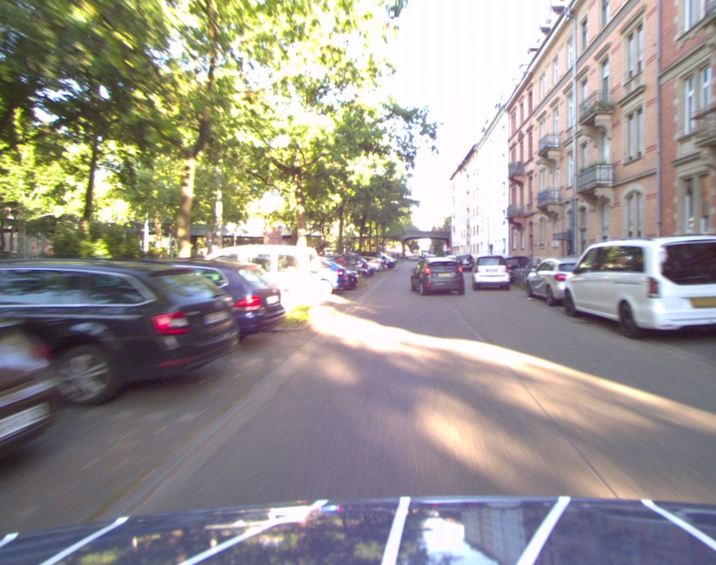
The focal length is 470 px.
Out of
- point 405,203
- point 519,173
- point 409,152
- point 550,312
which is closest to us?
point 550,312

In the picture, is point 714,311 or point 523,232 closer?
point 714,311

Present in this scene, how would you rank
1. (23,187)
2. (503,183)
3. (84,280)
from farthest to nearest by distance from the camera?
(503,183) > (23,187) > (84,280)

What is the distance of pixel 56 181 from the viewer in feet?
107

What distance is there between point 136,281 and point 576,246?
85.8 feet

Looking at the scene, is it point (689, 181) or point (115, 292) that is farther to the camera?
point (689, 181)

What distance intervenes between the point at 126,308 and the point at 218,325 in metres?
1.02

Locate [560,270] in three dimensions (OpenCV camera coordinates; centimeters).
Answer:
(610, -35, 1352)

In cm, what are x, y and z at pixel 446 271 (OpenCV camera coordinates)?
(330, -42, 1674)

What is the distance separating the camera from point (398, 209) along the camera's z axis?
44.8m

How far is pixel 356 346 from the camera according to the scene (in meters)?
9.02

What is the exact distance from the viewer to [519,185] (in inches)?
1602

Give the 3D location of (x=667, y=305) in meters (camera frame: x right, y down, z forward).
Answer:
(5.21, 0.38, 7.40)

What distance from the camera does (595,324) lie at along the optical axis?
35.9 feet

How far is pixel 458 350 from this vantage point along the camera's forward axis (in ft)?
26.5

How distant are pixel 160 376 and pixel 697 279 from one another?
8097mm

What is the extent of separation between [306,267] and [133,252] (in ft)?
28.6

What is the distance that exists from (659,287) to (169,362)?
7.38m

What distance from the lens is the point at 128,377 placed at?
496 centimetres

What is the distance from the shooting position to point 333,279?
702 inches

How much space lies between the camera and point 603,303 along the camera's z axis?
30.8 feet

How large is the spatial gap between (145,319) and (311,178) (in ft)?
59.2

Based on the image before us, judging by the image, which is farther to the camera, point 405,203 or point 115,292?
point 405,203
